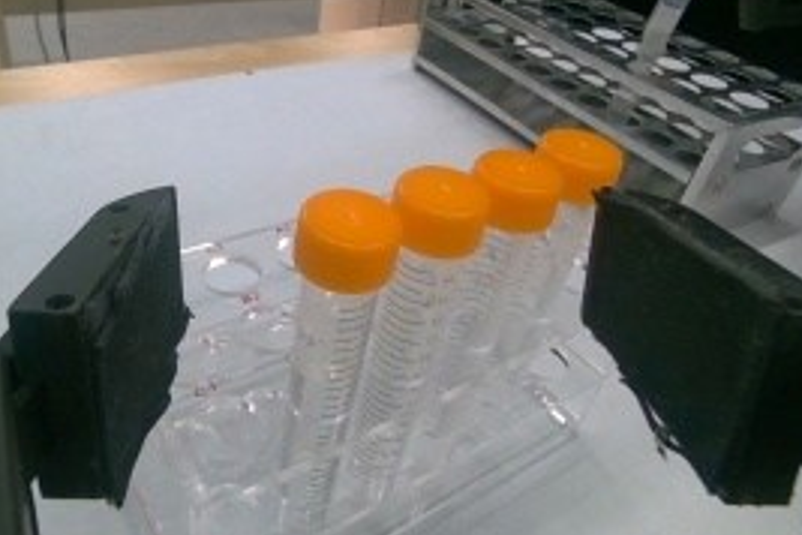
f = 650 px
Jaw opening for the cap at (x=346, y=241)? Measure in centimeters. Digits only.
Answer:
2.0
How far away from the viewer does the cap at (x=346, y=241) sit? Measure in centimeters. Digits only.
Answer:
12.2
